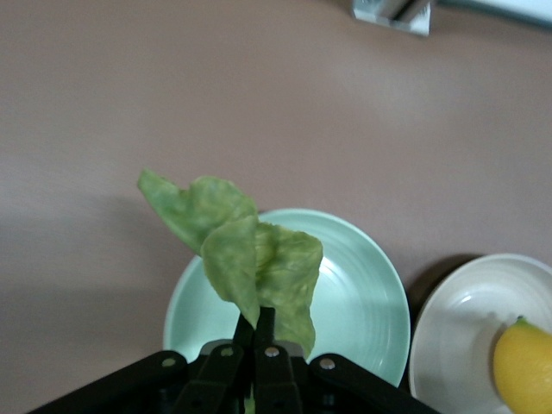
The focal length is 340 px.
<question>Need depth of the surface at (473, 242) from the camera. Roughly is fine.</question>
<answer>314mm</answer>
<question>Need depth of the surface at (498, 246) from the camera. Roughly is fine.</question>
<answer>319mm</answer>
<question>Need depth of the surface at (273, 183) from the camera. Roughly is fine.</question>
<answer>280mm</answer>
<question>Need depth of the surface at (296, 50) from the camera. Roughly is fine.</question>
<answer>292mm</answer>
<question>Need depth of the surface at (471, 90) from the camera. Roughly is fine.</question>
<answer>325mm</answer>
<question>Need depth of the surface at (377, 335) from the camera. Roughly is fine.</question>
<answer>270mm</answer>
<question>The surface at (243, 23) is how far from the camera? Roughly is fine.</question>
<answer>285mm</answer>
